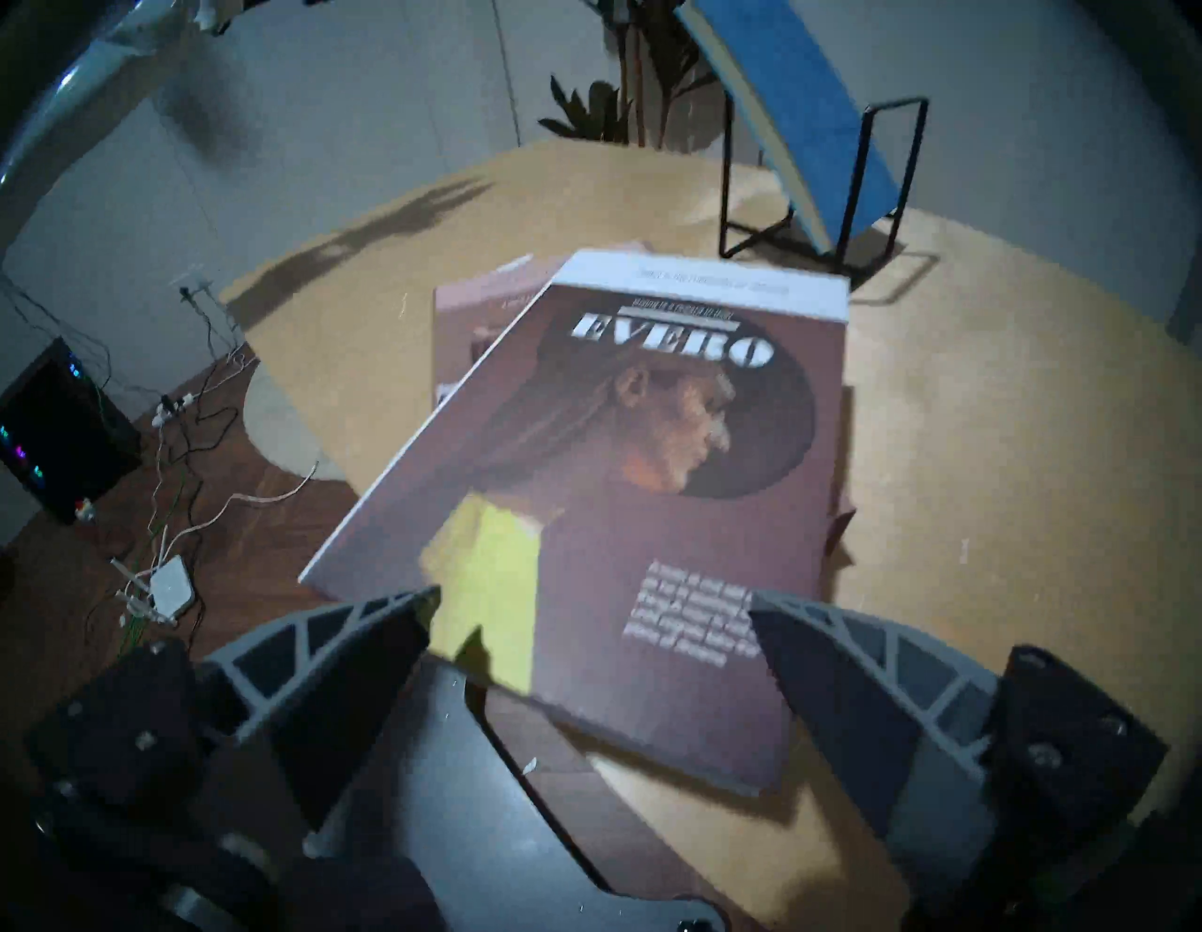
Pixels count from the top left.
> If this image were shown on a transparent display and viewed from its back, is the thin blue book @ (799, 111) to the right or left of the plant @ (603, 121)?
left
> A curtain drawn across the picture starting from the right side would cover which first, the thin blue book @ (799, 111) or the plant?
the thin blue book
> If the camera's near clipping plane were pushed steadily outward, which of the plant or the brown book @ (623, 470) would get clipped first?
the brown book
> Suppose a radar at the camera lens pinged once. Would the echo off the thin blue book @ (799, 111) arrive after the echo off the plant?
no
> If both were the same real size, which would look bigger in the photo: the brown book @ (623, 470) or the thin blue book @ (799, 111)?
the brown book
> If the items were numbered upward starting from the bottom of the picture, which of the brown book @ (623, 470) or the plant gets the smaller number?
the brown book
